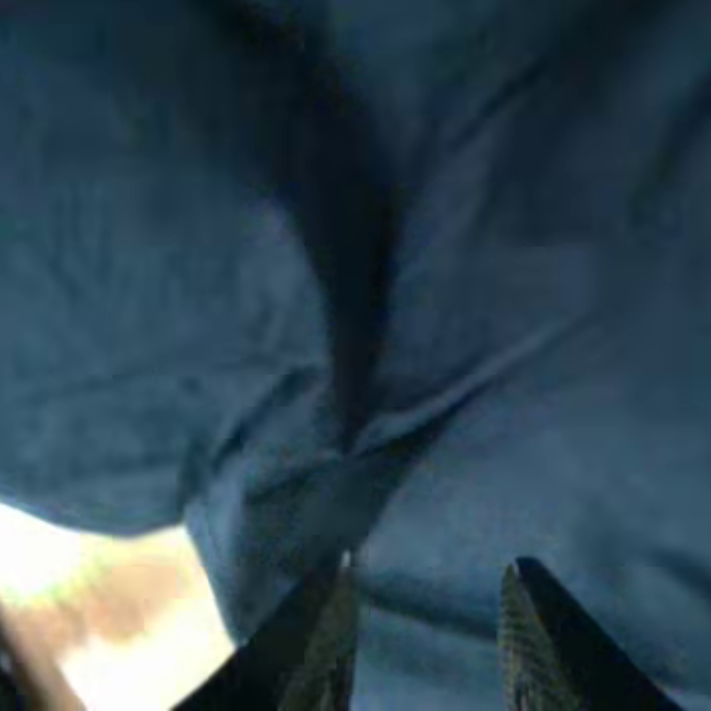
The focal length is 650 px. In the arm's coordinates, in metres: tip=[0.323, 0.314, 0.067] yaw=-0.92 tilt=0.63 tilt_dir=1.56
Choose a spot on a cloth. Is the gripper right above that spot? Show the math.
Cloth: at (447, 281)
Spot straight below the gripper: (582, 473)
Error right in the image ≈ -0.038 m
Error up in the image ≈ 0.048 m
Image right, in the arm's axes = (cos(yaw), sin(yaw)) = (cos(-0.92), sin(-0.92)) = (0.606, -0.796)
Image up, in the arm's axes = (-sin(yaw), cos(yaw)) = (0.796, 0.606)
Move = error right × image right + error up × image up = -0.038 × (0.606, -0.796) + 0.048 × (0.796, 0.606) = (0.015, 0.059) m
Target = tip + move = (0.323, 0.314) + (0.015, 0.059) = (0.338, 0.373) m
Distance to move = √(0.015² + 0.059²) = 0.061 m
Lined up (within 0.02 m)? 0.061 ≥ 0.02, so no
